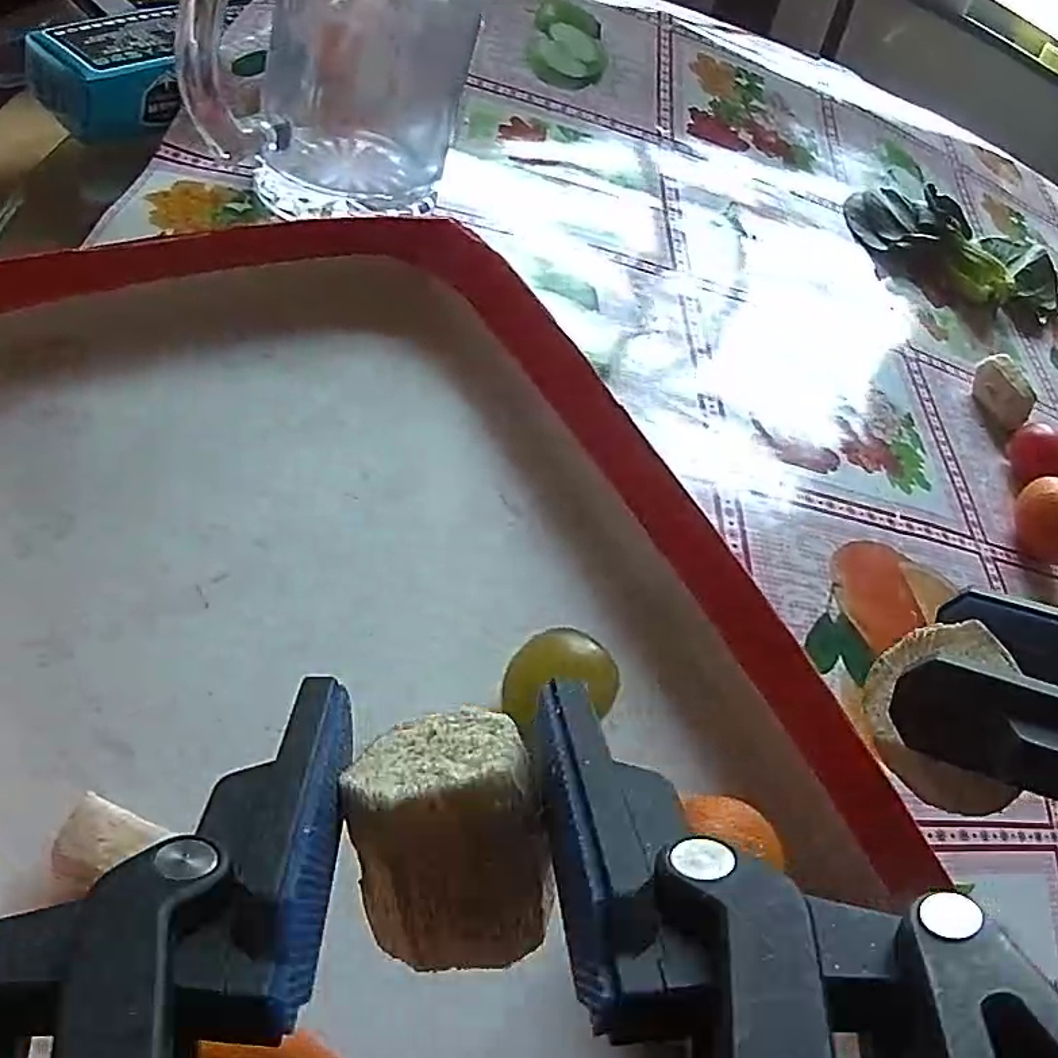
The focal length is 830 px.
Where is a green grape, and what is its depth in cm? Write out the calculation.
Pixel: (560, 651)
Edge pixels: (503, 682), (616, 666)
Span in pixels = √((616 − 503)² + (682 − 666)²) = 114 px
True span ≈ 2.6 cm
Depth = focal length × true span / span in pixels = 830 × 2.6 / 114 = 18.9 cm
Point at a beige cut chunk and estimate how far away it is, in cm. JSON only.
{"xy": [102, 835], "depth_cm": 13.6}
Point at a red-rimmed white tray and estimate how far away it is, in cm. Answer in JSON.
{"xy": [146, 487], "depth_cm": 21.4}
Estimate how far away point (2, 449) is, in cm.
21.0
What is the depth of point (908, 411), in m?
0.329
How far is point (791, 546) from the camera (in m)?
0.257
